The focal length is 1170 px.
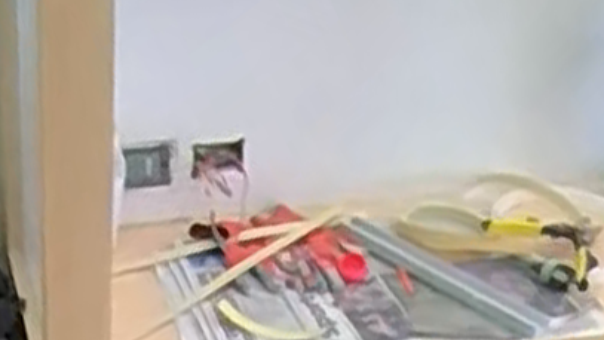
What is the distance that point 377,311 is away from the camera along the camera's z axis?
162.0 centimetres

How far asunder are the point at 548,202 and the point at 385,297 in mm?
413

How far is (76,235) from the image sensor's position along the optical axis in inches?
57.27

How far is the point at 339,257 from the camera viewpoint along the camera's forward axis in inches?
68.08

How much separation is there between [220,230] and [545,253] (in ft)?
1.60

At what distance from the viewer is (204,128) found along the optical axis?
1799 mm

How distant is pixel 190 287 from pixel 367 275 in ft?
0.84

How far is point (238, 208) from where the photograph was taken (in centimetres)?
183.1

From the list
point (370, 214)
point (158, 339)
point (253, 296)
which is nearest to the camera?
point (158, 339)

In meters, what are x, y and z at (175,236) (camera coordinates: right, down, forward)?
(-0.186, 0.098, 1.732)

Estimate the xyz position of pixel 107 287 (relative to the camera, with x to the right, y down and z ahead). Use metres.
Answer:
(-0.245, 0.147, 1.481)

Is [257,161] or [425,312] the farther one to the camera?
[257,161]

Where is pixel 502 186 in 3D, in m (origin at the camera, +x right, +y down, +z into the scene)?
(0.334, 0.027, 1.951)

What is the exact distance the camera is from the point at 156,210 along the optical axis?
70.86 inches

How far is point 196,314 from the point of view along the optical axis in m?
1.54

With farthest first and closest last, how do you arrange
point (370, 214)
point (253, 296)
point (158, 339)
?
point (370, 214) → point (253, 296) → point (158, 339)

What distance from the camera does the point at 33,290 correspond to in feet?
4.99

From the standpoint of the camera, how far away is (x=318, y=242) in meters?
1.74

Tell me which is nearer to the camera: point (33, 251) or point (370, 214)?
point (33, 251)

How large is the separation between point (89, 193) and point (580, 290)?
2.320 ft

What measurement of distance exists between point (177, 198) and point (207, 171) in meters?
0.06

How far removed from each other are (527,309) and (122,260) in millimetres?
583

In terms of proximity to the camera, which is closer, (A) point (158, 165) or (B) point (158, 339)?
(B) point (158, 339)
